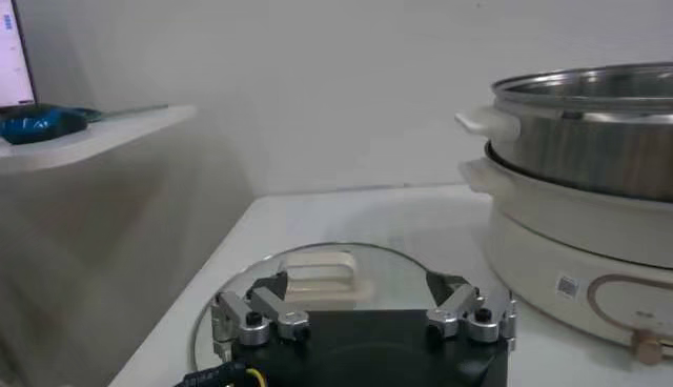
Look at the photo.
Along the viewing direction, how far away is the table at (347, 217)?

621 millimetres

Estimate how far from the lens the cover at (315, 276) is.

368 millimetres

Distance of the steamer at (589, 179) from camera < 210 millimetres?

No

Which is further into the scene, the spot at (300, 200) or the spot at (175, 297)?

The spot at (175, 297)

What's the z-distance of the spot at (253, 93) from the camera?

678 millimetres

I'd like the distance from the camera to the spot at (271, 18).

622 millimetres

Range to the spot at (18, 40)?

595 millimetres

